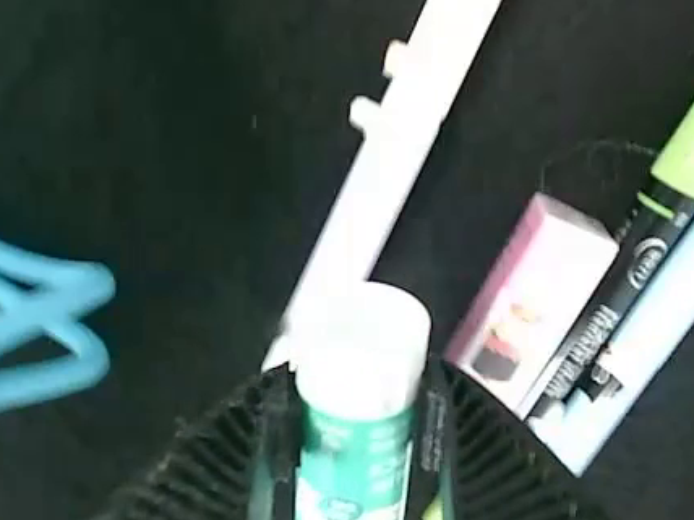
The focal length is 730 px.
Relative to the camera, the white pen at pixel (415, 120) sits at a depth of 0.142 metres.
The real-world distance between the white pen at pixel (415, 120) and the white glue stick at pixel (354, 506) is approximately 0.073 metres.
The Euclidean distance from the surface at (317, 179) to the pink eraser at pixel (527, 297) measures 0.051 metres.
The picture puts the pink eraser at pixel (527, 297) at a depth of 0.148 metres.
